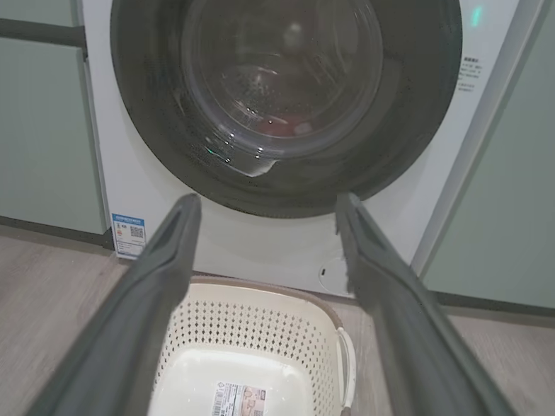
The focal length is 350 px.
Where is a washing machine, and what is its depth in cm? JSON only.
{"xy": [294, 35], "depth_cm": 50.5}
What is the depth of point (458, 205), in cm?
59.4
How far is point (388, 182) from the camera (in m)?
0.535
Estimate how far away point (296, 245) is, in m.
0.671
